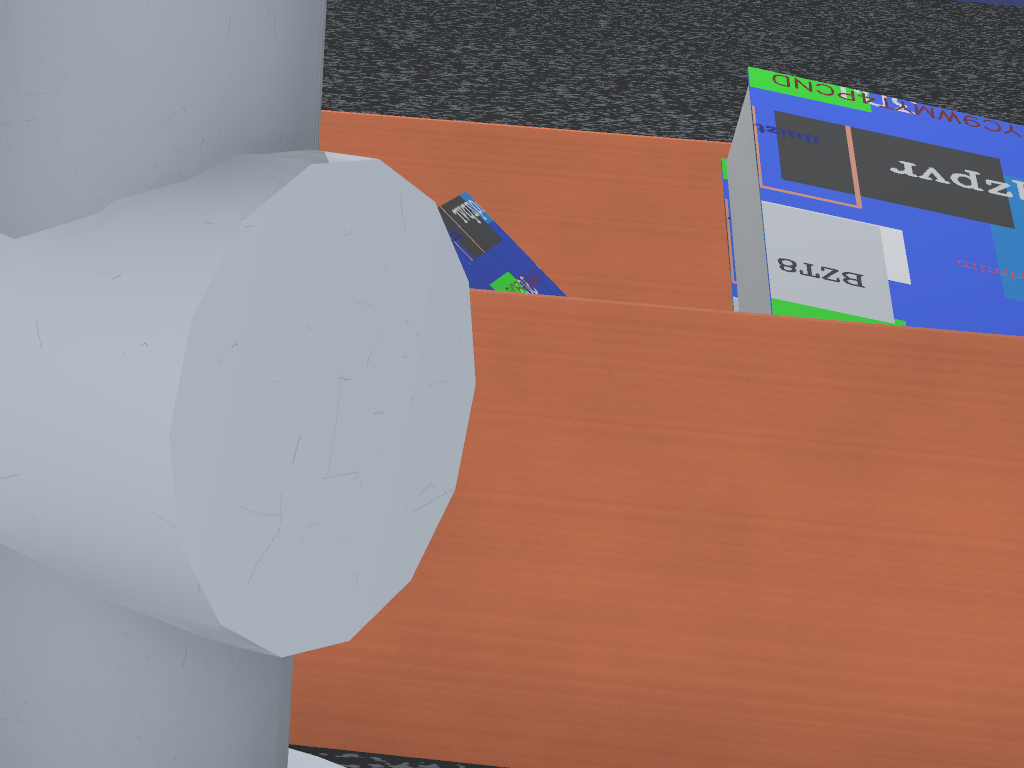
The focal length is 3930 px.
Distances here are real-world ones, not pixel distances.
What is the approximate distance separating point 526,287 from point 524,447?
0.197 meters

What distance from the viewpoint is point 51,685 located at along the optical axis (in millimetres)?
771

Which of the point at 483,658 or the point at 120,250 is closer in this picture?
the point at 120,250

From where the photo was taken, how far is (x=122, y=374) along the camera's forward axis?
736 mm

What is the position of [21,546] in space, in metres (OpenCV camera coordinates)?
(-0.096, 0.032, 0.767)

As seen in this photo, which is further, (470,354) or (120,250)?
(470,354)

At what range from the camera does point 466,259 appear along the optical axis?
1.137 metres

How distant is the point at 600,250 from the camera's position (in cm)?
136.8

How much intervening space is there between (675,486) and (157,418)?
0.867 ft

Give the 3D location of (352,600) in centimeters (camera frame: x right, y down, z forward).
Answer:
(-3.2, 4.3, 78.4)

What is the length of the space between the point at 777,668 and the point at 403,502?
205 millimetres

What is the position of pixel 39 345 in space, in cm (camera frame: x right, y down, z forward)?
(-9.0, -0.7, 74.7)

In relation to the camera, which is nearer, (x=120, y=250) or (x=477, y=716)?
(x=120, y=250)

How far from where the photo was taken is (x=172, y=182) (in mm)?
756

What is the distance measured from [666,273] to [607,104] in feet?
4.456

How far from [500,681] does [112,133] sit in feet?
0.902

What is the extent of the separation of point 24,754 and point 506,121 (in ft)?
5.916

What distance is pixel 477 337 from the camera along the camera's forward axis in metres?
0.974

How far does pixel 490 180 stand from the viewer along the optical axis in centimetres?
137.1

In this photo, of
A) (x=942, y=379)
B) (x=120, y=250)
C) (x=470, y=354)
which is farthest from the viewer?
(x=942, y=379)

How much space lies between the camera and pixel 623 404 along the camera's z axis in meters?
0.970

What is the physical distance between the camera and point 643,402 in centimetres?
96.9

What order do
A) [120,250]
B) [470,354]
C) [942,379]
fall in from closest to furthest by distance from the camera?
[120,250], [470,354], [942,379]
